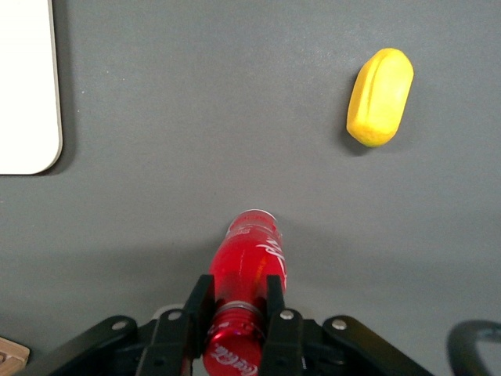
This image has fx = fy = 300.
**If someone said the lemon is to the right of the bottle located at x=249, y=254 in this photo, would they be right?
1. yes
2. no**
1

**Starting at the middle of the photo, does the path to the lemon head towards or away from the left border?
1. towards
2. away from**
2

